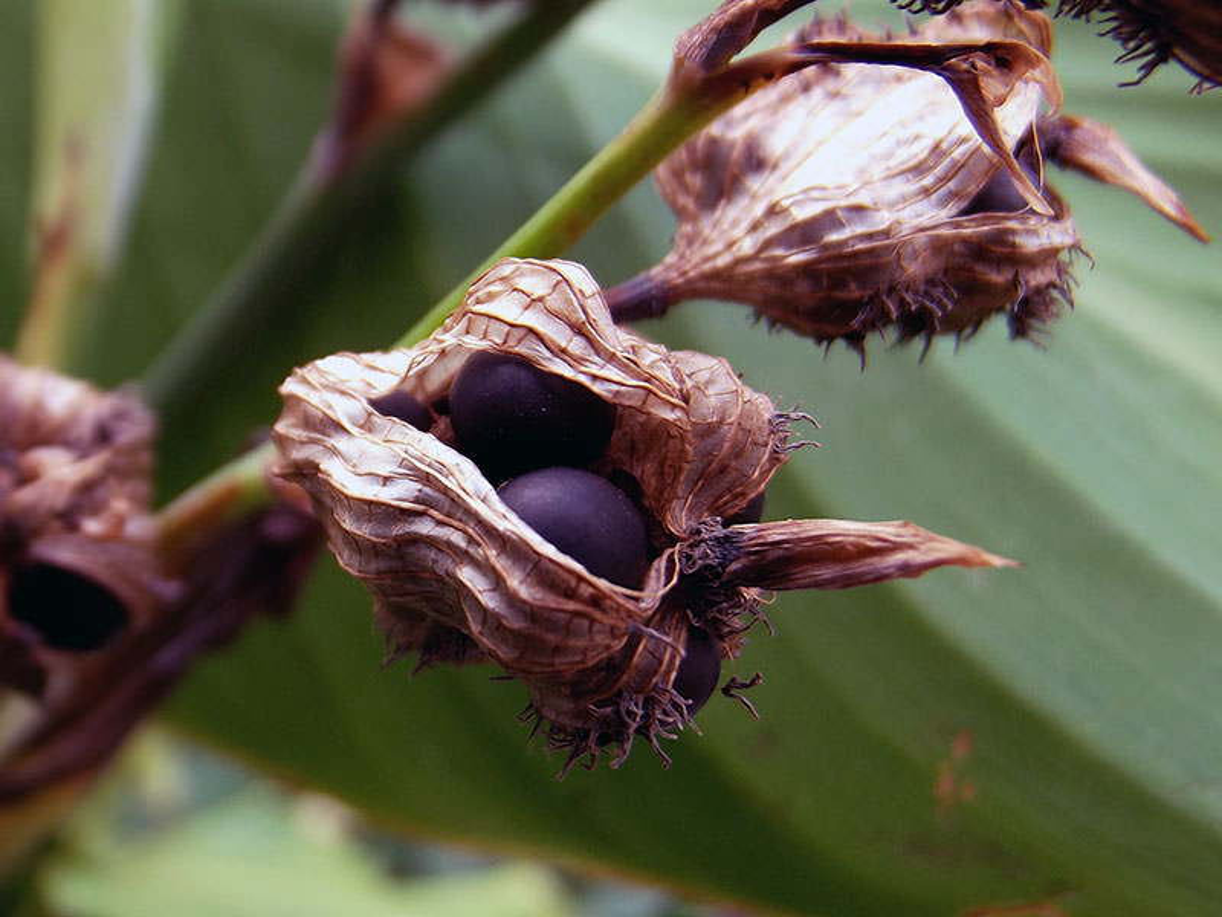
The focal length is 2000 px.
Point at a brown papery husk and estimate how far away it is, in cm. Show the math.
Position in the image: (500, 560)
Edges: (286, 413), (976, 560)
Size in pixels = sqrt((976 - 286)^2 + (560 - 413)^2) = 705 px
True size ≈ 2.8 cm
Depth = focal length * true size / size in pixels = 2000 * 2.8 / 705 = 7.9 cm
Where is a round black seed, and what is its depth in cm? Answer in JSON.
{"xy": [524, 416], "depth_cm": 7.9}
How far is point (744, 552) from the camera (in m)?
0.08
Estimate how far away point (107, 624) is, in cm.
10.3
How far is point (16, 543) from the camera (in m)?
0.10
